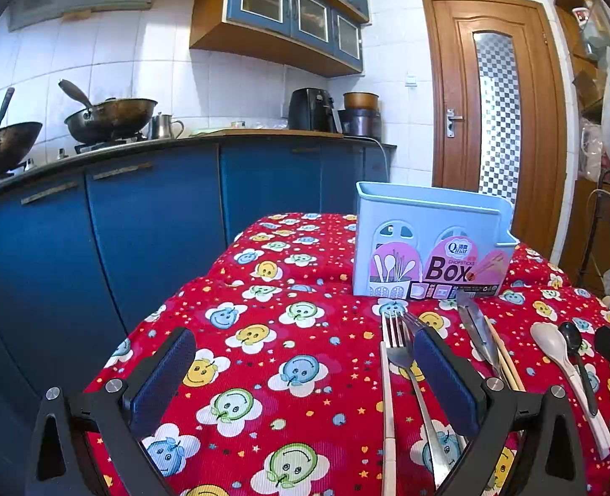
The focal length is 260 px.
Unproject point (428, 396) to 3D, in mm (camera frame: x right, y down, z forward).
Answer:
(83, 99, 140)

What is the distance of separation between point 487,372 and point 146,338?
0.28 meters

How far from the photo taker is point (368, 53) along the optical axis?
4.603ft

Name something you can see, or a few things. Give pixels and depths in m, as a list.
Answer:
- pale chopstick (386, 412): 0.130 m
- metal fork (400, 354): 0.180 m
- tabletop (270, 345): 0.198 m

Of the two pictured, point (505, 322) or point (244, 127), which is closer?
point (505, 322)

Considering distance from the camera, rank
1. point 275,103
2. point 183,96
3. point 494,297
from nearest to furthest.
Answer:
point 494,297 → point 183,96 → point 275,103

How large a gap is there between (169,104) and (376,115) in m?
1.17

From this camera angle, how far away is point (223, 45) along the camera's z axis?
94.3 cm

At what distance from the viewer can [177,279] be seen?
0.67 meters

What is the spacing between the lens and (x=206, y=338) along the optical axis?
0.663 feet

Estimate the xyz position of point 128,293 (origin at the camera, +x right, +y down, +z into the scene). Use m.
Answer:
(-0.462, 0.116, 0.558)

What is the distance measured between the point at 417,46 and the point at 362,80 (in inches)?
18.91

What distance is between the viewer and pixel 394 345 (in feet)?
0.62

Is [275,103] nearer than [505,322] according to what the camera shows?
No

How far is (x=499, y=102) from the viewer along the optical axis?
1.01 metres

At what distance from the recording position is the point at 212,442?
11.3 cm

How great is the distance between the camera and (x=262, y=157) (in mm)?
806

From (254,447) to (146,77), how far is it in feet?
4.23
